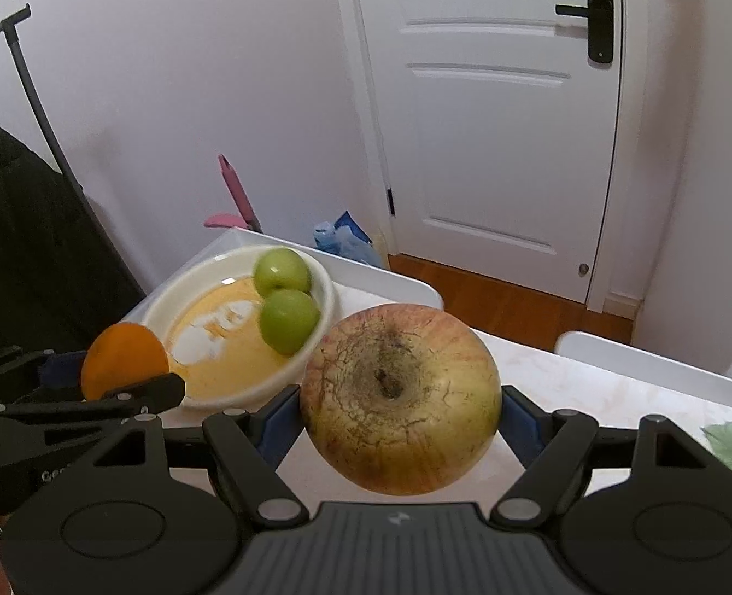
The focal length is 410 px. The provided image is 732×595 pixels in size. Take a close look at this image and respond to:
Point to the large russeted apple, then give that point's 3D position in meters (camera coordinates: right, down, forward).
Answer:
(400, 401), at (0.010, 0.029, 0.111)

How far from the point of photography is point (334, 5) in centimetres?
101.2

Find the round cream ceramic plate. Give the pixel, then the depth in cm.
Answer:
(174, 308), 40.1 cm

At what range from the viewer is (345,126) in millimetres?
1254

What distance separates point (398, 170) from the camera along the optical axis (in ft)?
4.52

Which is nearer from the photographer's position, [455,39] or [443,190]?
[455,39]

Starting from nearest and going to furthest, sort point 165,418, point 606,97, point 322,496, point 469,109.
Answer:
point 322,496 < point 165,418 < point 606,97 < point 469,109

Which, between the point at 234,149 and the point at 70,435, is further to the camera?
the point at 234,149

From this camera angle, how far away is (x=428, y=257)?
158.5 cm

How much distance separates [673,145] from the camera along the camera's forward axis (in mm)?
758

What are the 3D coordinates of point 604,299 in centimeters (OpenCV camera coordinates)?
(80.0, 0.6, 120.2)

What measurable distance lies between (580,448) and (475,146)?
3.968 feet

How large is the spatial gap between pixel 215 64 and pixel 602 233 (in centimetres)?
116.1

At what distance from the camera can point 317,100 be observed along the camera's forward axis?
1.12 metres

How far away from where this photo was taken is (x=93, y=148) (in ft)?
2.12

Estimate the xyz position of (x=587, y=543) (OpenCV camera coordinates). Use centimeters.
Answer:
(3.1, 3.5, 4.4)

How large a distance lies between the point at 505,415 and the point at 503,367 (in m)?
0.20

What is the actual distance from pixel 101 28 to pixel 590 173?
125.1 centimetres

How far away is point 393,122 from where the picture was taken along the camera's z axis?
1249mm
